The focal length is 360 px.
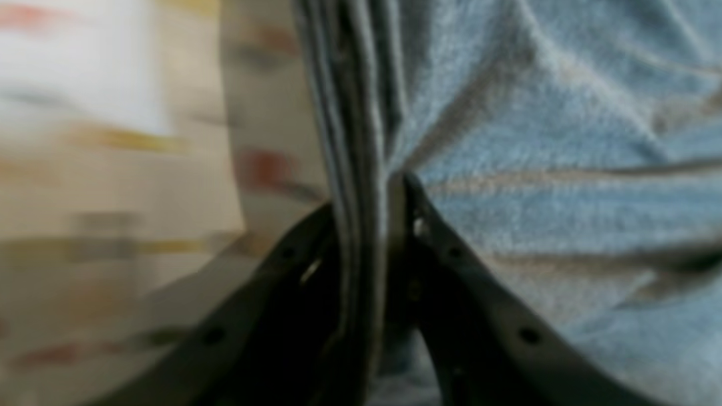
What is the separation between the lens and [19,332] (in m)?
0.102

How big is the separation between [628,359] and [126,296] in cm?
18.2

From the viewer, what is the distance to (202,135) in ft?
0.360

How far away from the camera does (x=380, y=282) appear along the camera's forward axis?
0.098 m

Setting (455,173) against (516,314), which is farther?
(455,173)

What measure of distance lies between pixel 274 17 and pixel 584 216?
0.122 meters

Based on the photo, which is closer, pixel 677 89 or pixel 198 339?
pixel 198 339

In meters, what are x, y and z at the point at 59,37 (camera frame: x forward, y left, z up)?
(0.097, 0.078, 0.043)

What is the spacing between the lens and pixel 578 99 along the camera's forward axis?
0.117 metres

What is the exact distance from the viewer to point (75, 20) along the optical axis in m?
0.098

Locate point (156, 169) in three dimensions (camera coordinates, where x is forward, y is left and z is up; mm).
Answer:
(108, 59, 10)

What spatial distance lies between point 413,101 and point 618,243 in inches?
3.76

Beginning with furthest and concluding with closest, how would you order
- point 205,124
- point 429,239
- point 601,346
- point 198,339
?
1. point 601,346
2. point 205,124
3. point 429,239
4. point 198,339

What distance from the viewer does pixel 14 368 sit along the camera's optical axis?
4.02 inches

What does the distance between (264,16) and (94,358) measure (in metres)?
0.113

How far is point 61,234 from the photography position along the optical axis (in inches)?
4.04

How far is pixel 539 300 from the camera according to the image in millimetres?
125

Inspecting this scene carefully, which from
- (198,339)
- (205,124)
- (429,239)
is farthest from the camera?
(205,124)

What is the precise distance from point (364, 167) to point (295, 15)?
0.052 metres

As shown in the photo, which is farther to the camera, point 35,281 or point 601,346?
point 601,346

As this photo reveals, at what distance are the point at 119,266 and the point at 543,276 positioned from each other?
0.454 feet

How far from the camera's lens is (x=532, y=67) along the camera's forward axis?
11.2 cm

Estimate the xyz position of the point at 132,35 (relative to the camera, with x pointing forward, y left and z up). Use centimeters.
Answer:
(10.2, 6.2, 4.5)
